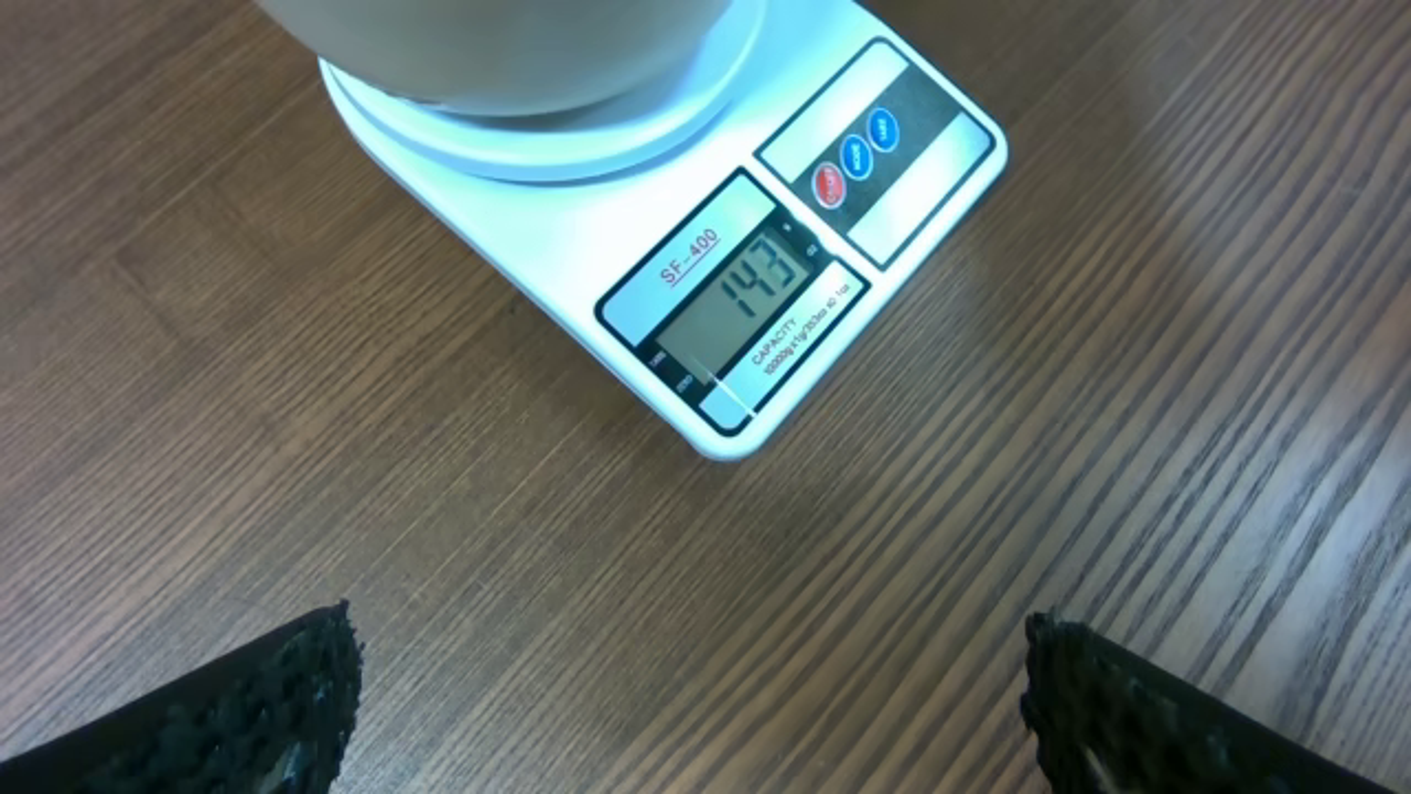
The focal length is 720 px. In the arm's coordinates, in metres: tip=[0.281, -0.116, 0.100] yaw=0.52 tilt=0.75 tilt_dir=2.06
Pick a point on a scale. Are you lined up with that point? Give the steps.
Scale: at (713, 212)
Spot straight below the gripper: (691, 632)
Gap right in the picture ≈ 0.004 m
Gap up in the picture ≈ 0.122 m
Picture right, in the arm's axes = (cos(yaw), sin(yaw)) = (cos(0.52), sin(0.52)) = (0.868, 0.497)
Picture up, in the arm's axes = (-sin(yaw), cos(yaw)) = (-0.497, 0.868)
Move = gap right × picture right + gap up × picture up = 0.004 × (0.868, 0.497) + 0.122 × (-0.497, 0.868) = (-0.057, 0.108) m
New position = tip + move = (0.281, -0.116) + (-0.057, 0.108) = (0.224, -0.008) m
Distance to move = √((-0.057)² + 0.108²) = 0.122 m
Lined up (within 0.02 m)? 0.122 ≥ 0.02, so no
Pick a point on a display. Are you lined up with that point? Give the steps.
Display: at (761, 276)
Spot straight below the gripper: (691, 632)
Gap right in the picture ≈ 0.019 m
Gap up in the picture ≈ 0.102 m
Picture right, in the arm's axes = (cos(yaw), sin(yaw)) = (cos(0.52), sin(0.52)) = (0.868, 0.497)
Picture up, in the arm's axes = (-sin(yaw), cos(yaw)) = (-0.497, 0.868)
Move = gap right × picture right + gap up × picture up = 0.019 × (0.868, 0.497) + 0.102 × (-0.497, 0.868) = (-0.034, 0.098) m
New position = tip + move = (0.281, -0.116) + (-0.034, 0.098) = (0.247, -0.018) m
Distance to move = √((-0.034)² + 0.098²) = 0.104 m
Lined up (within 0.02 m)? 0.104 ≥ 0.02, so no
